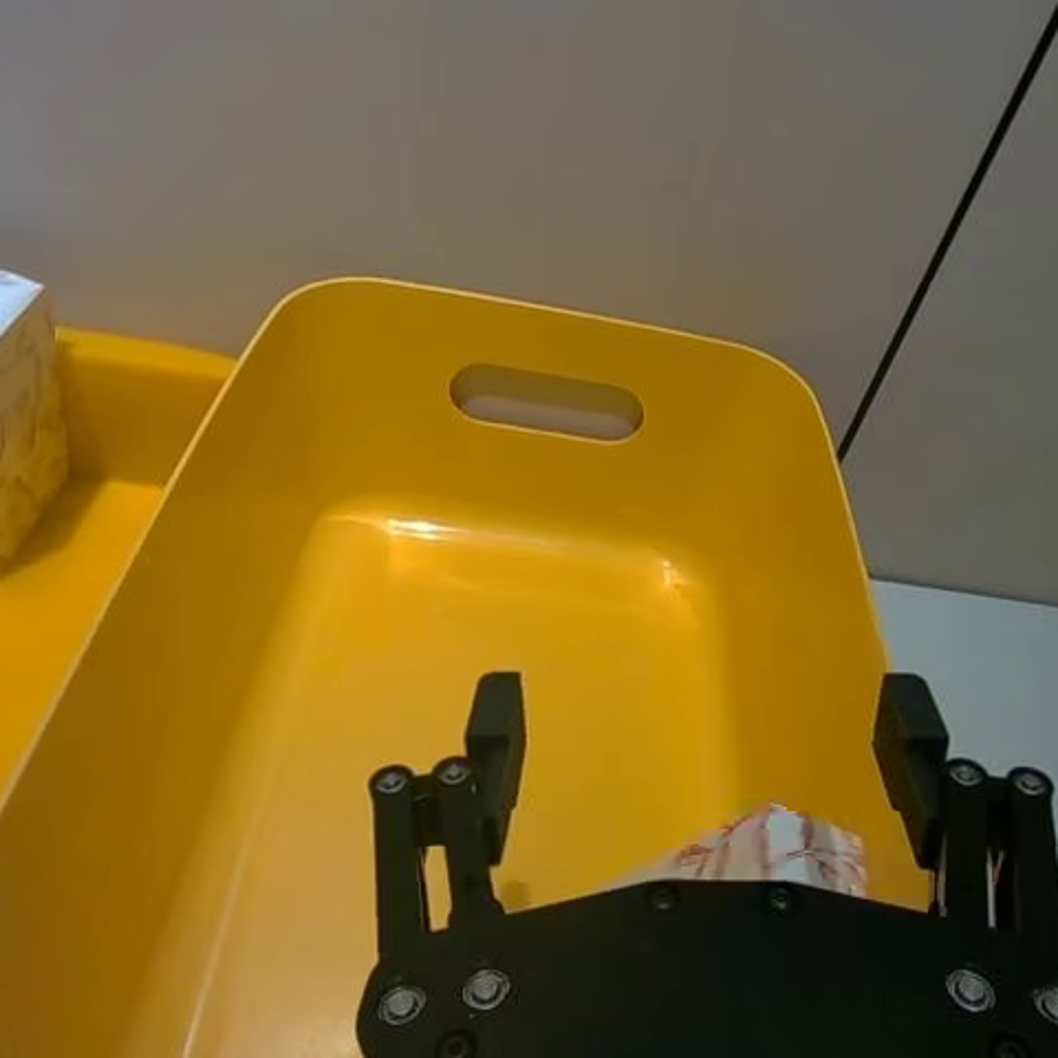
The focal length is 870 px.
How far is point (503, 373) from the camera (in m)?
0.35
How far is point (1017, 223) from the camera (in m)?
0.31
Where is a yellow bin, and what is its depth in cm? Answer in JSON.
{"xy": [437, 490], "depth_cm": 38.9}
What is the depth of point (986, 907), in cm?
12.7
